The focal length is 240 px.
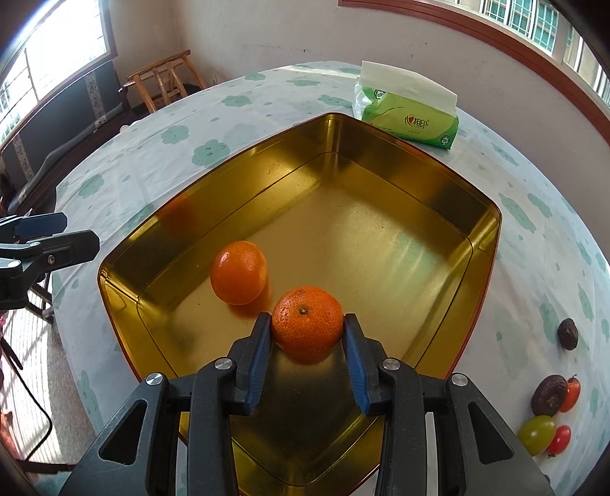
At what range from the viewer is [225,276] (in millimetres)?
127

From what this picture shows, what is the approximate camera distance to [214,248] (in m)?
0.168

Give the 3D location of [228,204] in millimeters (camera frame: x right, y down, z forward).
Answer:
(-61, -42, 174)

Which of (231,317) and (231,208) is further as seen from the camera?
(231,208)

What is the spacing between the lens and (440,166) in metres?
0.157

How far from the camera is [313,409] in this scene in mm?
115

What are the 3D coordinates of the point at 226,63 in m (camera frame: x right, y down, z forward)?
(-0.579, -1.428, 1.199)

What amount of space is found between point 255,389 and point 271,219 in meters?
0.135

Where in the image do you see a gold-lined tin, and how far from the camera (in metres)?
(492,229), 0.137 metres

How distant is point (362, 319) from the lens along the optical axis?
0.473 ft

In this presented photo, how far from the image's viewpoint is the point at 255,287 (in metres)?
0.132

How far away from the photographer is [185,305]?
145 millimetres

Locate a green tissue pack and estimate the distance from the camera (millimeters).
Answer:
(410, 111), 220 millimeters

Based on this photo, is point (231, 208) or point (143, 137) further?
point (143, 137)

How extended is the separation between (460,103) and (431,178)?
0.637 metres

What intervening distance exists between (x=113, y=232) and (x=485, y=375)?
1.152 ft

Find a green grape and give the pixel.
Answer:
(536, 433)

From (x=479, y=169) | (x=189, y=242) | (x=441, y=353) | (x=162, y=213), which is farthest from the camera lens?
(x=479, y=169)

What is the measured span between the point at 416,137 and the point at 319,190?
0.168 meters

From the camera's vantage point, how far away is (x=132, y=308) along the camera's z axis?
0.130 meters
